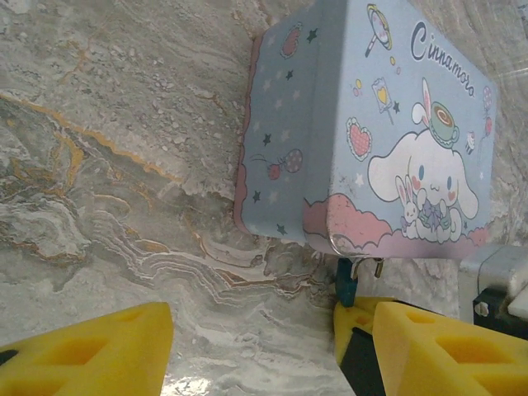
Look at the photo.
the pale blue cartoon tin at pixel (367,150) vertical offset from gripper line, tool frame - 0.029 metres up.
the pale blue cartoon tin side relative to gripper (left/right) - Right.
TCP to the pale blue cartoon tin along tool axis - 0.070 metres.
